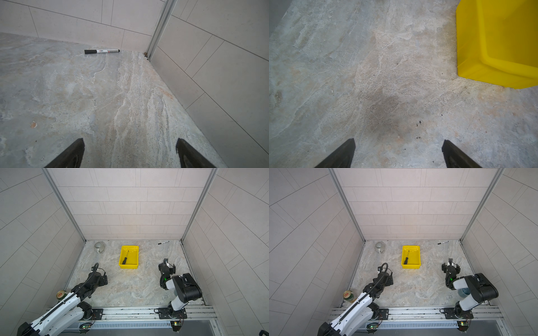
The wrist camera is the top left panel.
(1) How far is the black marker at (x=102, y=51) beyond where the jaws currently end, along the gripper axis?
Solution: 334 mm
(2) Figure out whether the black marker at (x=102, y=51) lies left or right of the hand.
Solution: Left
